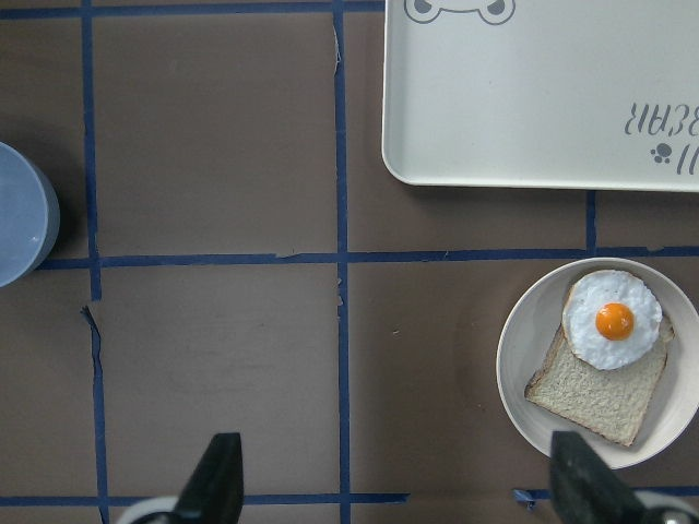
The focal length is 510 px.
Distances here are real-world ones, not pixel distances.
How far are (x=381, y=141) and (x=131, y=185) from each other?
0.245 m

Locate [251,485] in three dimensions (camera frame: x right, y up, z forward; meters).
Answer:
(-0.102, -0.223, 0.502)

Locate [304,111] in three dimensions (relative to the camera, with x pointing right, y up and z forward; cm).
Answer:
(-4.8, 14.3, 48.4)

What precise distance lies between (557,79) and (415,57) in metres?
0.137

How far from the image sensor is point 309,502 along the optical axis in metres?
0.502

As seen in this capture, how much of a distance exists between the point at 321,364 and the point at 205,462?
0.371 metres

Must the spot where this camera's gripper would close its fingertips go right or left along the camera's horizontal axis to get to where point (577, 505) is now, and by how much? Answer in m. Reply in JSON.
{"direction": "right", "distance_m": 0.045}

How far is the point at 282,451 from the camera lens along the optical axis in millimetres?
500

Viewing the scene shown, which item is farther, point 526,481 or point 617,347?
point 526,481

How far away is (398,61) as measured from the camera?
0.481 metres

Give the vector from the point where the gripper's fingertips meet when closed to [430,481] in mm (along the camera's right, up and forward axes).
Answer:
(64, -161, 340)

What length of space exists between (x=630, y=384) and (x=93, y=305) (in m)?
0.522

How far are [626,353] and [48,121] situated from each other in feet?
1.934

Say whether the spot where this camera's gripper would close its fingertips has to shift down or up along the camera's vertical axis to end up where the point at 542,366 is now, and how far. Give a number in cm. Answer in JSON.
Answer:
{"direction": "down", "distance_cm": 4.3}

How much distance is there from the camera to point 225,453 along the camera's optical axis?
0.132 meters

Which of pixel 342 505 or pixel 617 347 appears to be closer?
pixel 617 347

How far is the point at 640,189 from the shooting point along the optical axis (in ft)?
1.566

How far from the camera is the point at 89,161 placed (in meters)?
0.487

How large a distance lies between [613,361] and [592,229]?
0.126m

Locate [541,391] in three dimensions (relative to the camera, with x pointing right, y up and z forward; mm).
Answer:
(177, -124, 478)

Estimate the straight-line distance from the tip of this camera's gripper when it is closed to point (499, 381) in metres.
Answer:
0.334

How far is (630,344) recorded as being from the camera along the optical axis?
46.6 centimetres

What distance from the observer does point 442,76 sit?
1.579 feet

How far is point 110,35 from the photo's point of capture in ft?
1.579
